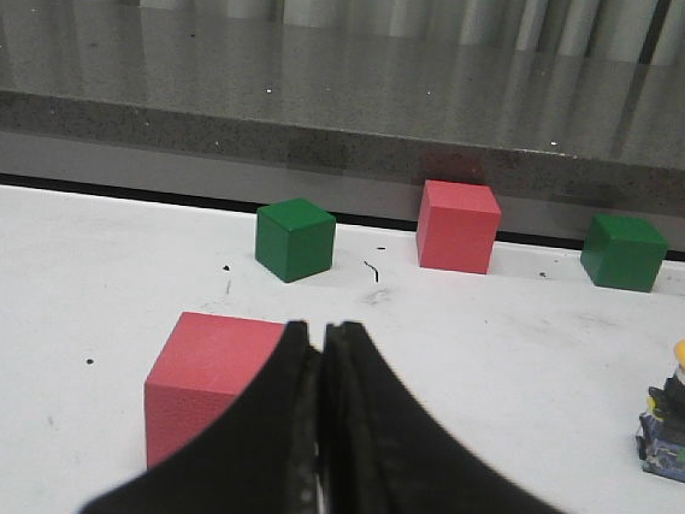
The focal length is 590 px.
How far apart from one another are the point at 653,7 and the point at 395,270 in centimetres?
86.4

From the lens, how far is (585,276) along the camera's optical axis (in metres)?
0.54

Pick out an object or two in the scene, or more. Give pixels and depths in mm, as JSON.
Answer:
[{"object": "button", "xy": [681, 412], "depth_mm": 328}]

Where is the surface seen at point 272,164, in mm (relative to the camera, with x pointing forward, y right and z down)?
(563, -67, -89)

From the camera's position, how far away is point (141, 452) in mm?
318

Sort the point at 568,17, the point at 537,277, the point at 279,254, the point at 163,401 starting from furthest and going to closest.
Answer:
the point at 568,17
the point at 537,277
the point at 279,254
the point at 163,401

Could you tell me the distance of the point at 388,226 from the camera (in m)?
0.59

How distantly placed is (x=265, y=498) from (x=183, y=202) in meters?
0.55

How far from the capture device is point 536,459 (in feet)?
1.13

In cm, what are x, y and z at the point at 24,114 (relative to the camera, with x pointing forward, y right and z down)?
(55.1, -30.0, -13.4)

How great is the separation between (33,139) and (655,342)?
575mm

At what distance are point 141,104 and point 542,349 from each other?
1.338 ft

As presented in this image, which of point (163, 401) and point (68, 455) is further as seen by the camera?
point (68, 455)

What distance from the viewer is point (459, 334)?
442 millimetres

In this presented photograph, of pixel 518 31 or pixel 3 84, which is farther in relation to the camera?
pixel 518 31

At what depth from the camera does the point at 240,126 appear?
54.4 centimetres

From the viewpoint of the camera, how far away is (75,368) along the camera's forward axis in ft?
1.20

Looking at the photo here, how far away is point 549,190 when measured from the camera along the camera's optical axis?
0.56 meters
